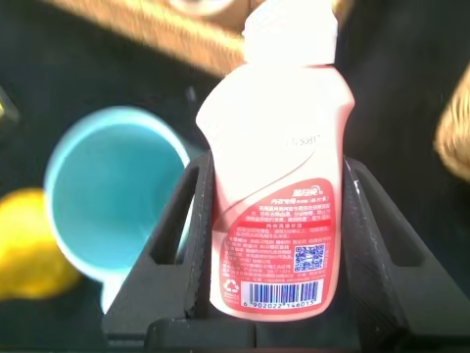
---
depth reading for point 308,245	103 mm
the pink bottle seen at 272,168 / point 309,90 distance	25 mm
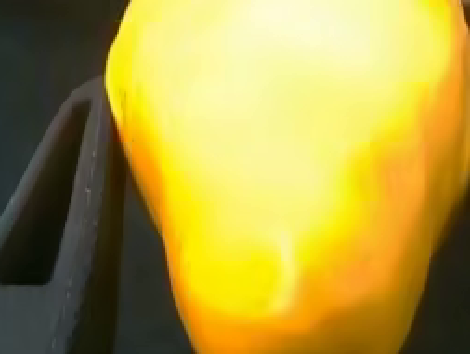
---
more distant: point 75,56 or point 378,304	Point 75,56
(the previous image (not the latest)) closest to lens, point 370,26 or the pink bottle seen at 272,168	The pink bottle seen at 272,168
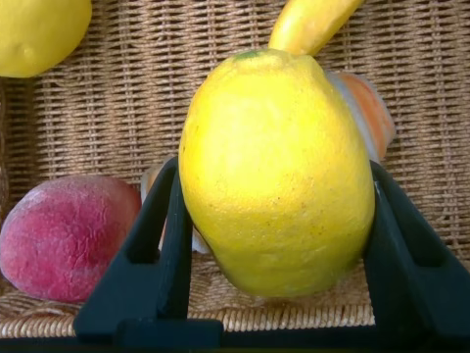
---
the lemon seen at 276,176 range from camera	89 mm
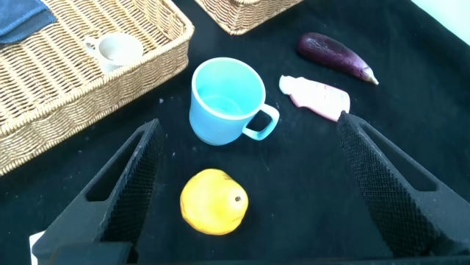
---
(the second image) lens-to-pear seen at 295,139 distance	87 mm
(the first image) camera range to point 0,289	202 mm
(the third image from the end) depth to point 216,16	96 mm
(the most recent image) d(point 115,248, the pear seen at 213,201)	171 mm
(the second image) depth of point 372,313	86 mm
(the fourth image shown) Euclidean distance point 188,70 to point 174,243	242 mm
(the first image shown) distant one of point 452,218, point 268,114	Point 452,218
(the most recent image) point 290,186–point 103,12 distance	380 mm
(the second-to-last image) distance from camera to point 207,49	212 mm
